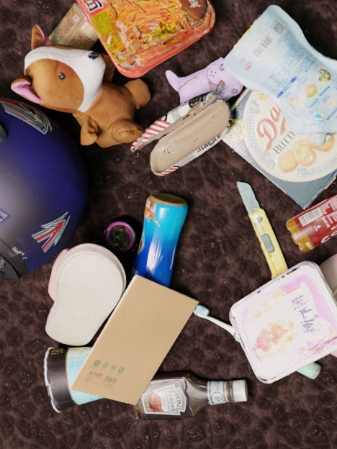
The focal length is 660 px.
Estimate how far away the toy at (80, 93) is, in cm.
93.8
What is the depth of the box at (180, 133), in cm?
96.8
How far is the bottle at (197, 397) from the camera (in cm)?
111.8
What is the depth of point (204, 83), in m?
0.947
